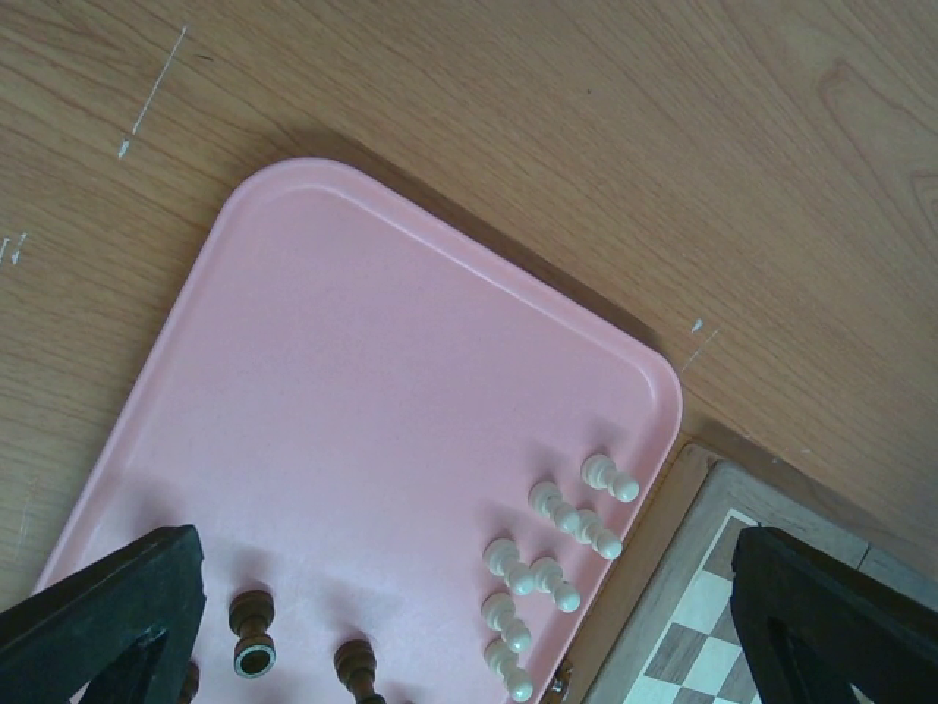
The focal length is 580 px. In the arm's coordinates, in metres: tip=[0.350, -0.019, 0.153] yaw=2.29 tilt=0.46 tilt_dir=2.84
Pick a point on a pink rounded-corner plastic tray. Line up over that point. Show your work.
Pink rounded-corner plastic tray: pixel (359, 389)
Where the gripper would land: (328, 381)
Offset right in the picture ≈ 0.011 m
Offset up in the picture ≈ -0.004 m
Picture right, in the arm's axes = (cos(yaw), sin(yaw)) = (cos(2.29), sin(2.29)) = (-0.659, 0.752)
Picture up, in the arm's axes = (-sin(yaw), cos(yaw)) = (-0.752, -0.659)
Move = offset right × picture right + offset up × picture up = 0.011 × (-0.659, 0.752) + (-0.004) × (-0.752, -0.659) = (-0.004, 0.011) m
Goal = tip + move = (0.350, -0.019) + (-0.004, 0.011) = (0.346, -0.008) m
Length of the move = √((-0.004)² + 0.011²) = 0.012 m
Lined up before moving (within 0.02 m)? 0.012 < 0.02, so yes
